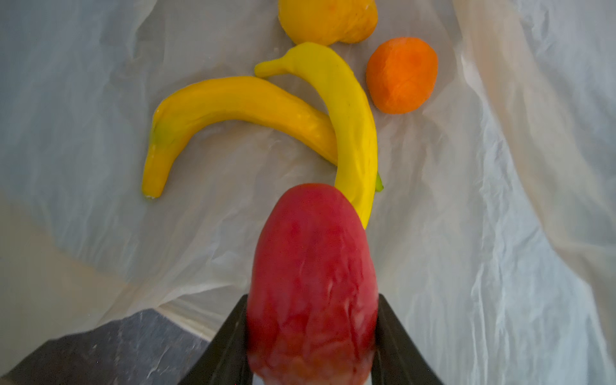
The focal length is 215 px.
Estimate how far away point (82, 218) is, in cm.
15.3
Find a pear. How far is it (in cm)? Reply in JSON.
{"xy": [327, 20], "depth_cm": 16.1}
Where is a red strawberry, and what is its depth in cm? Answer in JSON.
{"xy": [313, 259], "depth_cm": 7.4}
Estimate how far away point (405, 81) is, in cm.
17.8
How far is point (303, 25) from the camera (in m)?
0.162
